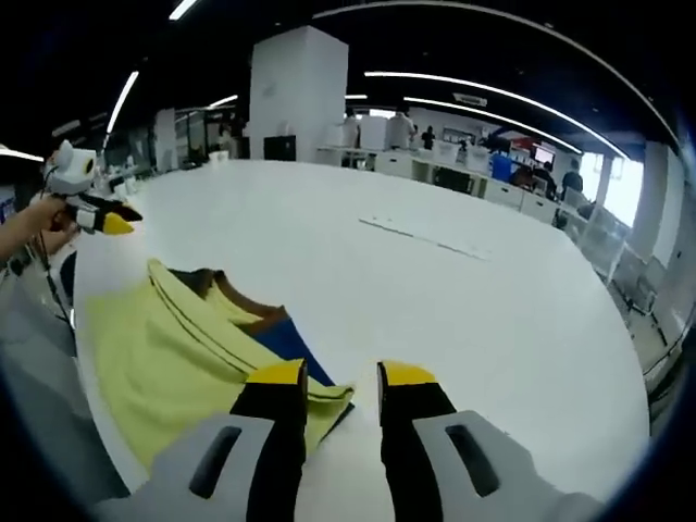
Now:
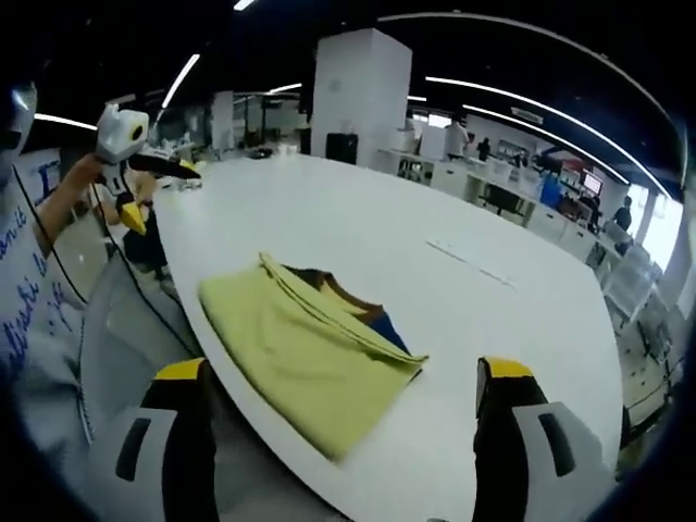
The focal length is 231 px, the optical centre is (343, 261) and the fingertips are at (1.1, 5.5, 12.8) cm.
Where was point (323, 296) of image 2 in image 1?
[207, 303]
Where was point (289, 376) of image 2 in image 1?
[153, 422]
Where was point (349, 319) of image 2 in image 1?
[233, 331]
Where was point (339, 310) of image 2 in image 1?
[223, 320]
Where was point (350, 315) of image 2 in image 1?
[234, 326]
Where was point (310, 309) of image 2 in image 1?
[185, 322]
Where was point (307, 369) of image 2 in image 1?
[173, 411]
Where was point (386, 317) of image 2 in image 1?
[289, 322]
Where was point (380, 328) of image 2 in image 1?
[273, 342]
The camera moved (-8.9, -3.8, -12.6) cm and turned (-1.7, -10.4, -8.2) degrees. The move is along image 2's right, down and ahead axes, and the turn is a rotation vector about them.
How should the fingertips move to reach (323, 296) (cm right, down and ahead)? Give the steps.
In image 1: (207, 303)
Lens distortion: too large to triangulate
Depth ≈ 38.7 cm
Right of the camera = (x - centre x) × depth / focal length = (323 - 343) × 38.7 / 231 = -3.4 cm
Down from the camera = (y - centre y) × depth / focal length = (296 - 261) × 38.7 / 231 = 5.9 cm
Offset = (right, down, depth) - fingertips = (-3.4, 5.9, 38.7) - (1.1, 5.5, 12.8) = (-4.5, 0.4, 25.9) cm
Between the fingers? no
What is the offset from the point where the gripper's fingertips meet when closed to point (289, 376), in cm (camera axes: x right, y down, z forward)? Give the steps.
In image 1: (153, 422)
Lens distortion: too large to triangulate
Depth ≈ 26.6 cm
Right of the camera ≈ -6.9 cm
Down from the camera ≈ 14.9 cm
Offset = (right, down, depth) - fingertips = (-6.9, 14.9, 26.6) - (1.1, 5.5, 12.8) = (-8.0, 9.4, 13.8) cm
Between the fingers? no
